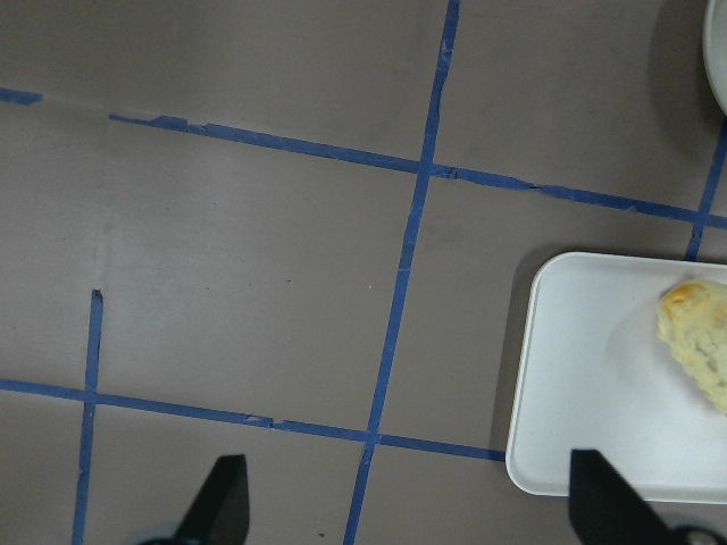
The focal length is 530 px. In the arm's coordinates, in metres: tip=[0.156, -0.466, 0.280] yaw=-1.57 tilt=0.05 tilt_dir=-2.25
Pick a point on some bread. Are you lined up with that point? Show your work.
Bread: pixel (693, 311)
Spot straight below the gripper: (368, 294)
Offset right in the picture ~ 0.255 m
Offset up in the picture ~ -0.015 m
Picture right, in the arm's axes = (cos(yaw), sin(yaw)) = (cos(-1.57), sin(-1.57)) = (0.001, -1.000)
Picture up, in the arm's axes = (-sin(yaw), cos(yaw)) = (1.000, 0.001)
Move = offset right * picture right + offset up * picture up = 0.255 * (0.001, -1.000) + (-0.015) * (1.000, 0.001) = (-0.015, -0.255) m
Target = tip + move = (0.156, -0.466) + (-0.015, -0.255) = (0.141, -0.721) m
Length of the move = sqrt((-0.015)**2 + (-0.255)**2) = 0.255 m
Lined up (within 0.02 m)? 0.255 >= 0.02, so no
